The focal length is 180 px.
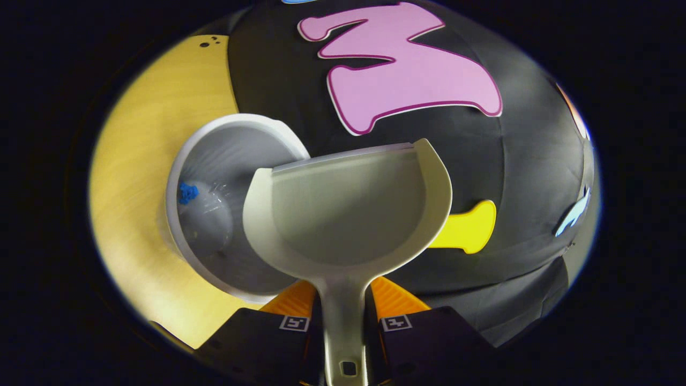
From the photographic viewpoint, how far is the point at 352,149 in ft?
0.895

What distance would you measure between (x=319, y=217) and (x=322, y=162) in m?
0.069

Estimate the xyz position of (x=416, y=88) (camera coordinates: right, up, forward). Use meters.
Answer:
(0.100, 0.171, 0.177)

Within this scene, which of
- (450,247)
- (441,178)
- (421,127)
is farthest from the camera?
(450,247)

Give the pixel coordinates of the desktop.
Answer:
(139, 161)

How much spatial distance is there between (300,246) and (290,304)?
0.292 feet

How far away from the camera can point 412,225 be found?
15.5 cm

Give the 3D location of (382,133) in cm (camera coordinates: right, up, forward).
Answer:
(5.9, 10.9, 23.9)

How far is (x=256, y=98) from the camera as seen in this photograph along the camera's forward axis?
0.272m

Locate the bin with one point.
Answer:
(225, 161)

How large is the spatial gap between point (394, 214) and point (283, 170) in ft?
0.463

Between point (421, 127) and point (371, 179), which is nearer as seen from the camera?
point (371, 179)

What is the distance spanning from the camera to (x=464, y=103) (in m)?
0.161

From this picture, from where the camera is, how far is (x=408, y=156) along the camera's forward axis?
0.172m

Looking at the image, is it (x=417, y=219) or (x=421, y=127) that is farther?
(x=421, y=127)

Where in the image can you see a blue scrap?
(186, 192)

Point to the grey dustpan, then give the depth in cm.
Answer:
[348, 209], 17.4 cm

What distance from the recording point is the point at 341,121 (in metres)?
0.251

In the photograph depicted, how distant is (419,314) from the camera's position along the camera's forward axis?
0.211 feet

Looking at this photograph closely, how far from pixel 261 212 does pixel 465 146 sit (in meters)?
0.292

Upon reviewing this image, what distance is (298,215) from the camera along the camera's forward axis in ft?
0.592
